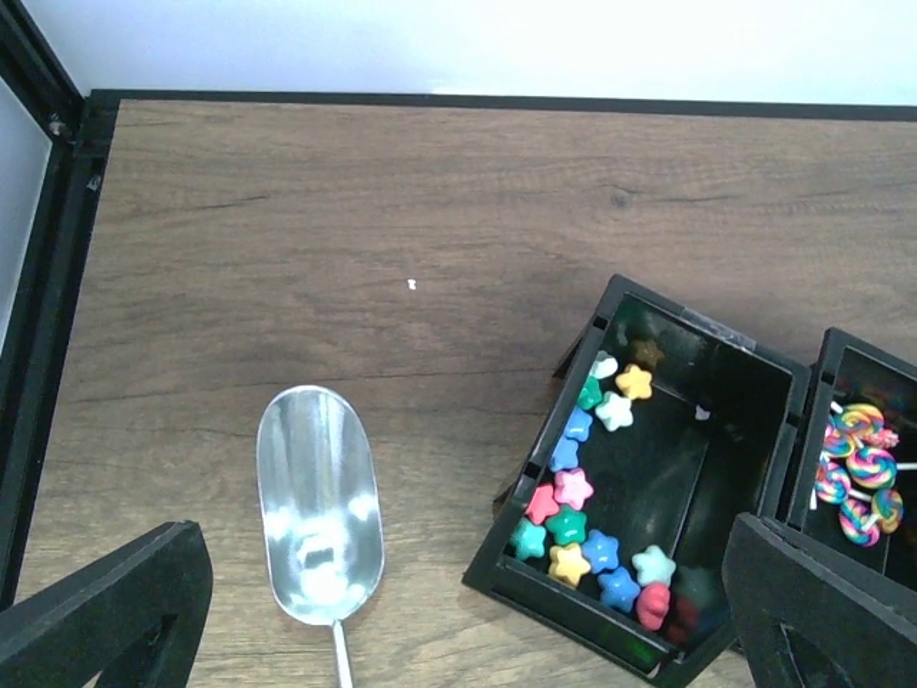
The side-to-side move that centers the gripper on the silver metal scoop is 7.7 centimetres left.
In this image, the depth of the silver metal scoop is roughly 29.0 centimetres.
